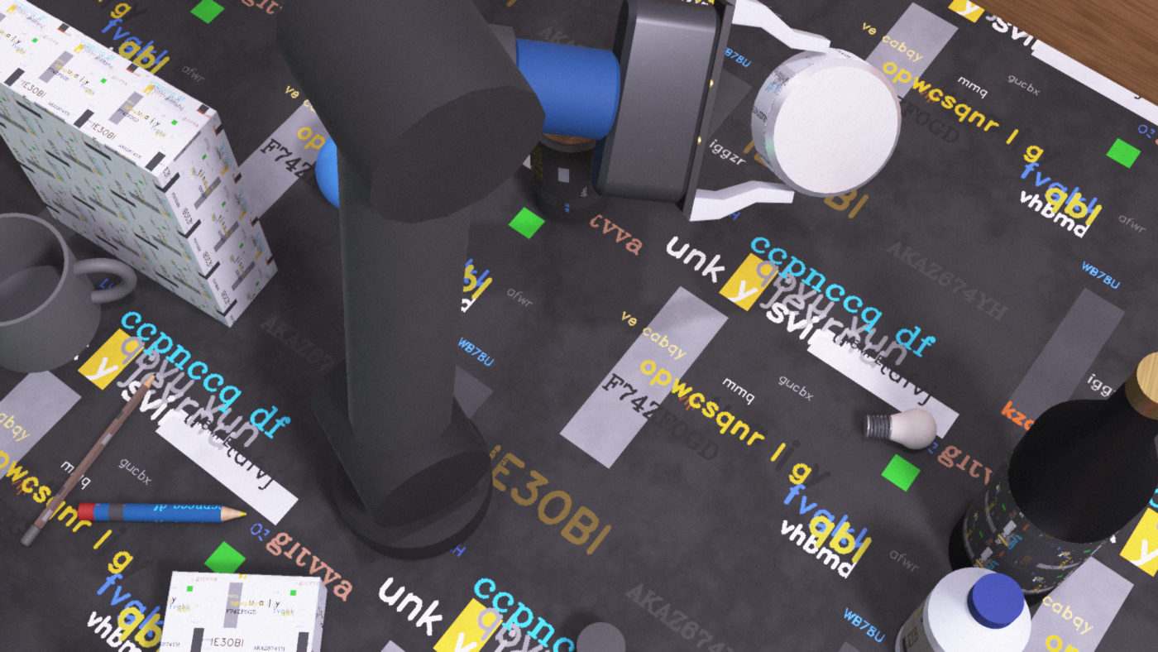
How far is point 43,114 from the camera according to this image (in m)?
0.905

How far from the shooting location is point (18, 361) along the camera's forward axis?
102.6 centimetres

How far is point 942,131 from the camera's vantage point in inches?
44.97

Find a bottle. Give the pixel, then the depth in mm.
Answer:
[968,616], 845 mm

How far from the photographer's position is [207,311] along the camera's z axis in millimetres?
1062

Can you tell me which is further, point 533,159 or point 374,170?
point 533,159

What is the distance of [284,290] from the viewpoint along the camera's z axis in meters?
1.076

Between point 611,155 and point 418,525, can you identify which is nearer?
point 611,155

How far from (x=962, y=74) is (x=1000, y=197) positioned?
0.117 meters

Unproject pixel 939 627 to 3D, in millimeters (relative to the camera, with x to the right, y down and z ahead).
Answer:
(216, 181, 863)

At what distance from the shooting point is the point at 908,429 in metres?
1.003

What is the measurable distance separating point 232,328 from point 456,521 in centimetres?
23.9

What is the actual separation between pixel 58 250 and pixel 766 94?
53.6cm

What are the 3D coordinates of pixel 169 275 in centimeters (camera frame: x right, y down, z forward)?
(-29.8, -3.6, 104.3)

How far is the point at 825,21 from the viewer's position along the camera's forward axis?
3.902 feet

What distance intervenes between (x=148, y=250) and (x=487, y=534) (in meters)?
0.314

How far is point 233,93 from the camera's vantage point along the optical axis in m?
1.154

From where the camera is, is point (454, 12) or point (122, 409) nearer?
point (454, 12)

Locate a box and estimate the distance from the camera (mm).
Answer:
(130, 162), 881 mm
